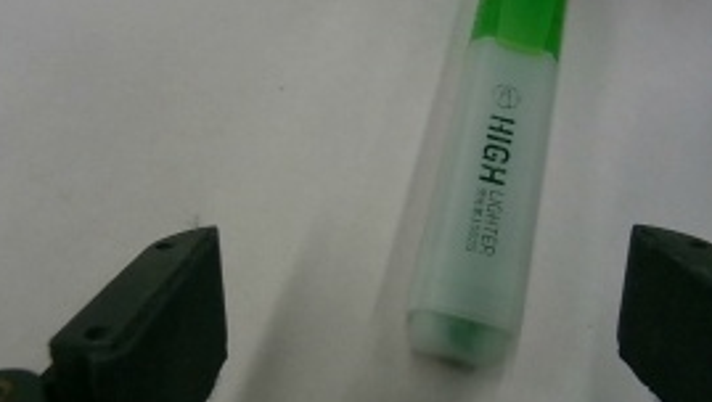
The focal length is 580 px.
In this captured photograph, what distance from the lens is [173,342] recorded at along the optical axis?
0.076m

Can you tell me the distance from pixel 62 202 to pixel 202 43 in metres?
0.056

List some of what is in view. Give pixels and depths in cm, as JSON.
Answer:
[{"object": "tabletop", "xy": [83, 62], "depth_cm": 15.6}]

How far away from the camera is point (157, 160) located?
0.146m

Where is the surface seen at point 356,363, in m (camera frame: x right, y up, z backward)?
(0.000, -0.037, -0.130)

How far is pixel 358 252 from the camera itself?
140 millimetres

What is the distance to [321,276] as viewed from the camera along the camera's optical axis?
0.137 m

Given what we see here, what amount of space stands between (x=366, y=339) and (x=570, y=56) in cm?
10.2

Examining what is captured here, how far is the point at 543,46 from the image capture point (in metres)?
0.150

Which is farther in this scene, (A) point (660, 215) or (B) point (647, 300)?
(A) point (660, 215)

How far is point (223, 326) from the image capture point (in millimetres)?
95

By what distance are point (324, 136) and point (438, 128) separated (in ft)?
0.101

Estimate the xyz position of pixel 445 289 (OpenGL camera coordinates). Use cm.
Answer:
(2.0, -1.9, -12.4)

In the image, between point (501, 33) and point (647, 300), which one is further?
point (501, 33)

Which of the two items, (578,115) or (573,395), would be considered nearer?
(573,395)

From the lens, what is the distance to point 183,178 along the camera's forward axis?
0.145 metres

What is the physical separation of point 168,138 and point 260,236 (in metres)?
0.036

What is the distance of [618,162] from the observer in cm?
15.4
